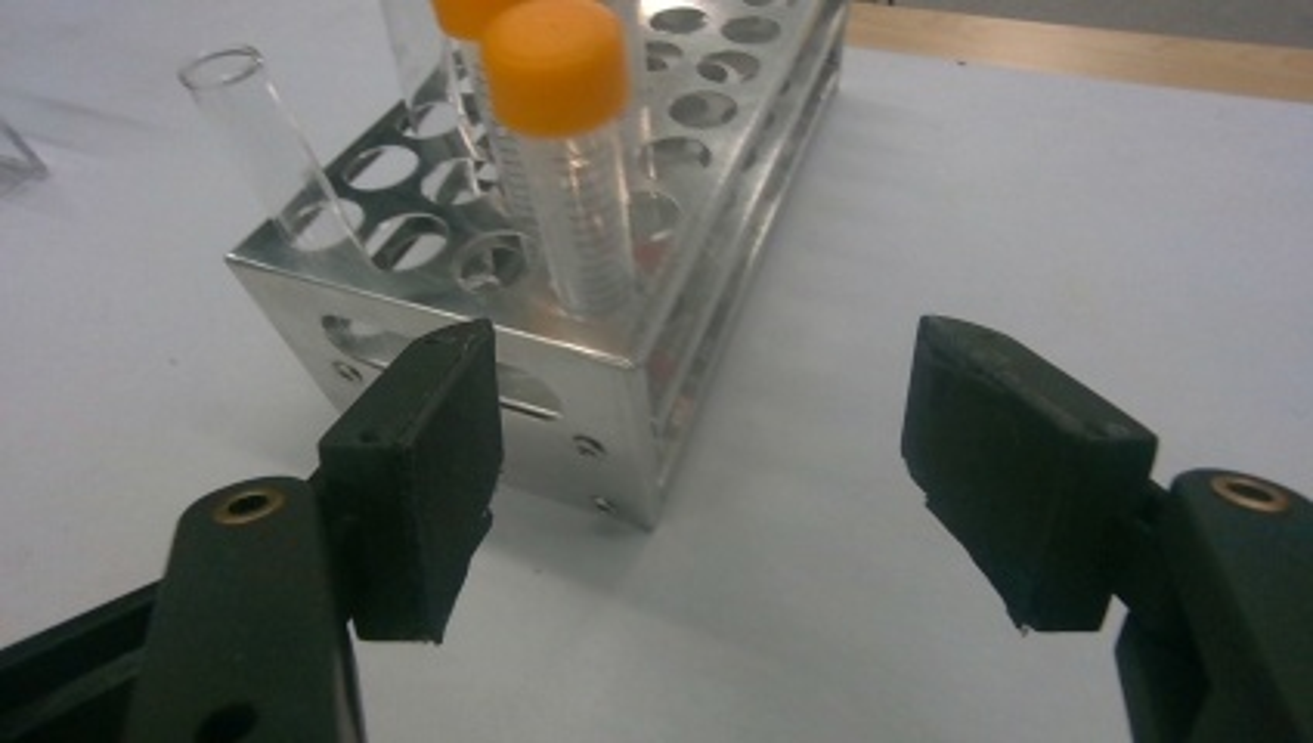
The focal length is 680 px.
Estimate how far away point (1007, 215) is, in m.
0.26
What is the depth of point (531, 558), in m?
0.18
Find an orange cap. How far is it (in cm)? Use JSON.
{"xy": [552, 41], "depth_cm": 9.3}
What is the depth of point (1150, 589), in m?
0.07
